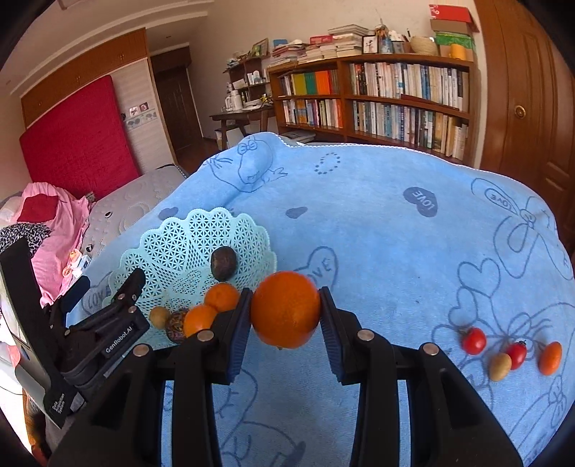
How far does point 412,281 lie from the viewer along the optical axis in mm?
217

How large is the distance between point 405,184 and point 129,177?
3368 millimetres

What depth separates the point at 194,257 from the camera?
290mm

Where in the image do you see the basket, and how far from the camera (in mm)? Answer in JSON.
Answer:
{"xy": [180, 237], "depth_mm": 289}

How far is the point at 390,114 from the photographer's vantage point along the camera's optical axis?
40.66 inches

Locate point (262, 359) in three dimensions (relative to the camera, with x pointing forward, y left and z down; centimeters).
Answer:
(18.5, 2.1, 11.5)

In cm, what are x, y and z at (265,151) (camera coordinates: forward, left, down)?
(43.7, 4.2, -17.8)

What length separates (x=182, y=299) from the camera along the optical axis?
0.808 feet

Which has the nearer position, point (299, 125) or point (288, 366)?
point (288, 366)

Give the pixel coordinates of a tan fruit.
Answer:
[500, 366]

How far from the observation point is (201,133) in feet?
15.824

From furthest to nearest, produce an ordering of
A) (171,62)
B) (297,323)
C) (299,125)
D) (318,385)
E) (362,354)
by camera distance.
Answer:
(171,62)
(299,125)
(318,385)
(297,323)
(362,354)

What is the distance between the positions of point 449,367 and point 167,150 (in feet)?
12.538

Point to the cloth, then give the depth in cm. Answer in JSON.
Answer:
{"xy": [395, 252], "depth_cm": 25.2}

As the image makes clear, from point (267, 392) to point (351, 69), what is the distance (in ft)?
5.055

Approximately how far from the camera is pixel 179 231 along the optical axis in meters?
0.288

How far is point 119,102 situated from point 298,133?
2.868m

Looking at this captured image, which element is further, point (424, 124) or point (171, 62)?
point (171, 62)

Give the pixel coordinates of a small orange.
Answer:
(550, 357)

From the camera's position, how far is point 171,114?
4.176m

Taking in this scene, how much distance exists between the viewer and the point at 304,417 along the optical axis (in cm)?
13.8
